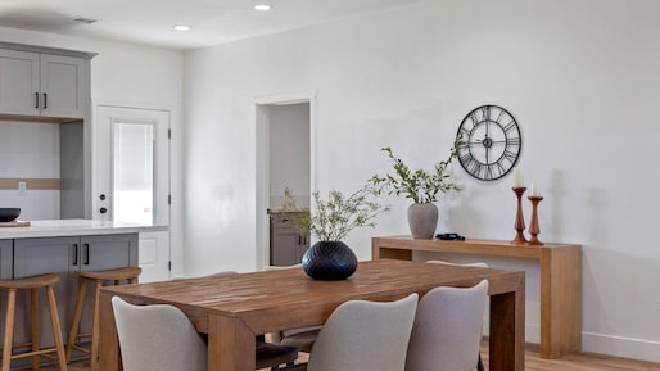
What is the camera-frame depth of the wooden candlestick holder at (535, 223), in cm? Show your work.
Edge pixels: (535, 195), (535, 245)
Actual size across the view ≈ 35.5 cm
Apparent size = 245 - 195 = 50 px
Focal length ≈ 750 px
Distance from the camera = focal length * actual size / apparent size = 750 * 35.5 / 50 = 532.5 cm
